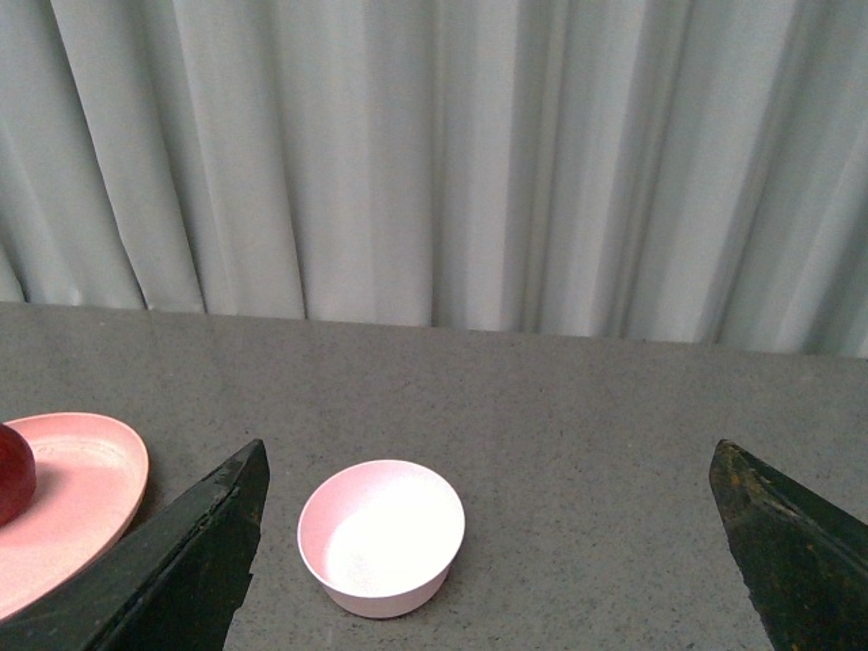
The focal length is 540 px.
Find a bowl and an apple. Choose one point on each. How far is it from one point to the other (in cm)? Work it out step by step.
Bowl: at (381, 536), depth ≈ 43.9 cm
Apple: at (12, 472), depth ≈ 42.9 cm
Offset in the image plane ≈ 30.0 cm
Depth offset = 43.9 − 42.9 = 1.0 cm
Distance = √(offset in the image plane² + depth offset²) = √(30.0² + 1.0²) = 30.0 cm
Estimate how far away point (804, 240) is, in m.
0.633
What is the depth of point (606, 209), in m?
0.636
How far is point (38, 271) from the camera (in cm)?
76.5
